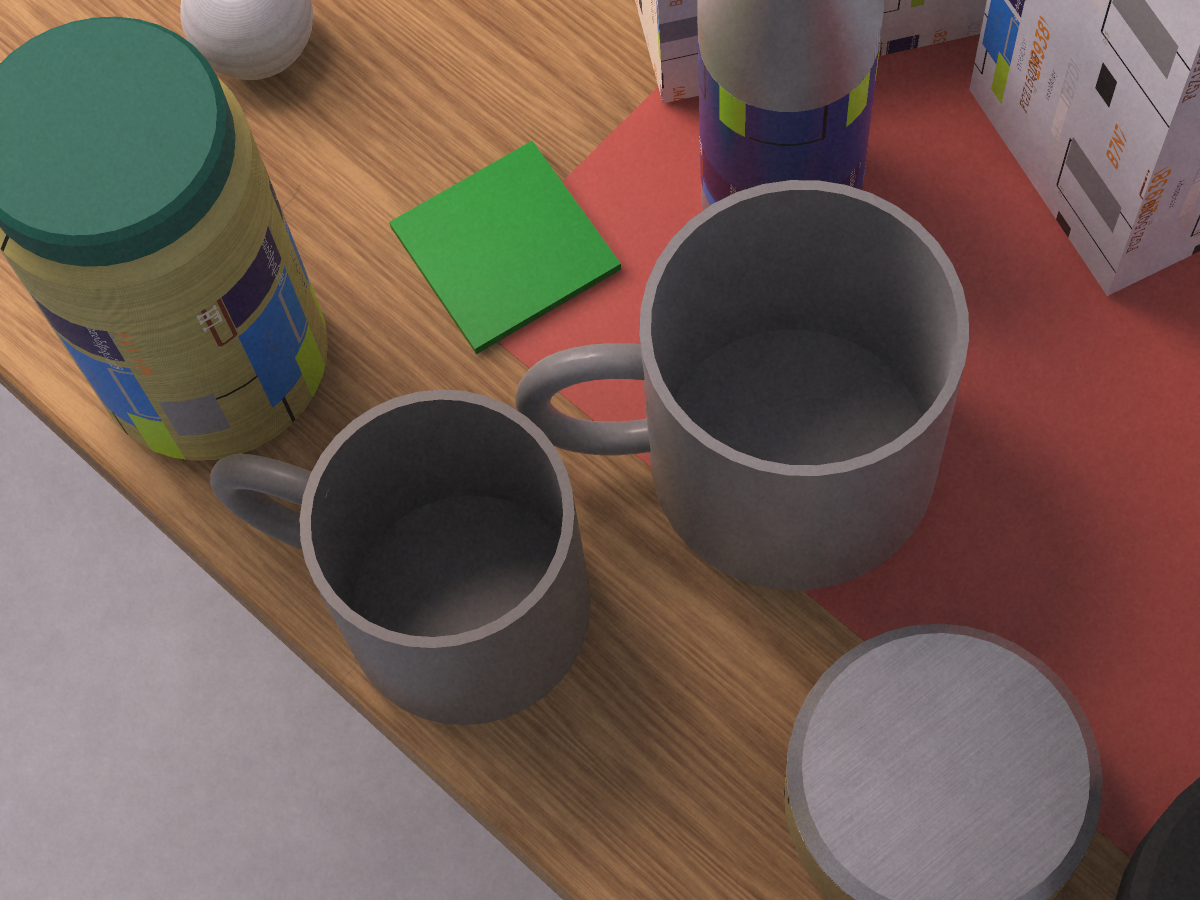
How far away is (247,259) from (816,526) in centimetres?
17.0

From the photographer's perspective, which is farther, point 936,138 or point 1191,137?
point 936,138

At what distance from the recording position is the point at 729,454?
0.55 meters

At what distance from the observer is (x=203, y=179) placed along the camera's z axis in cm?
53.8

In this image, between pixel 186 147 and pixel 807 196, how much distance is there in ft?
0.55

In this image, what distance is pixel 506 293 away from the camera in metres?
0.67

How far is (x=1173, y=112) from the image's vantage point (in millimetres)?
566

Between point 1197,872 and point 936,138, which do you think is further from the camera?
point 936,138

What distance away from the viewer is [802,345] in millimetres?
661

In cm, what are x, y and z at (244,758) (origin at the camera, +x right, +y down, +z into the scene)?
(-23.3, 20.2, 140.1)

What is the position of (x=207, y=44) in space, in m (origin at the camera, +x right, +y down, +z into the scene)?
(-0.126, -0.130, 0.685)

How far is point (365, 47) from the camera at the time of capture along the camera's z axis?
717 mm

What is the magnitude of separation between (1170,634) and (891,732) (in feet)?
0.33

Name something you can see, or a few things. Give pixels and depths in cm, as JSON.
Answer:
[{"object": "can", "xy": [941, 771], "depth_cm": 57.7}, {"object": "tile", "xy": [505, 246], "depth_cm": 68.0}]

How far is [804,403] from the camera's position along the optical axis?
654 mm

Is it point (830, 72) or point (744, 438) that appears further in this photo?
point (744, 438)

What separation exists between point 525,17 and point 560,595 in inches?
9.19

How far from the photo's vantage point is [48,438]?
1497 mm
